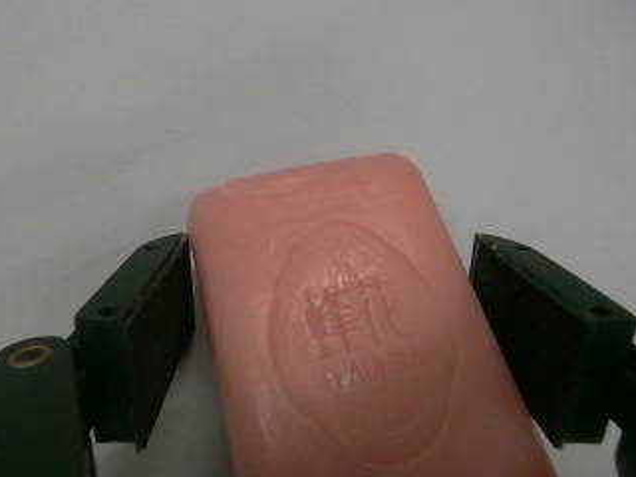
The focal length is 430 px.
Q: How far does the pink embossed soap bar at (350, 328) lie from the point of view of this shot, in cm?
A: I'd estimate 7.6 centimeters.
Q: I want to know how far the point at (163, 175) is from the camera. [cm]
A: Its depth is about 11.7 centimeters.
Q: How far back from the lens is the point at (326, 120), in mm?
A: Estimated at 132 millimeters.
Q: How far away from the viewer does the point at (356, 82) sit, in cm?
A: It's roughly 14.0 centimeters from the lens.
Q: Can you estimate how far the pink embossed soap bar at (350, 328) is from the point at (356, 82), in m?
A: The distance is about 0.092 meters.
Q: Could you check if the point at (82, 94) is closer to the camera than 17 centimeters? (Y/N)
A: Y
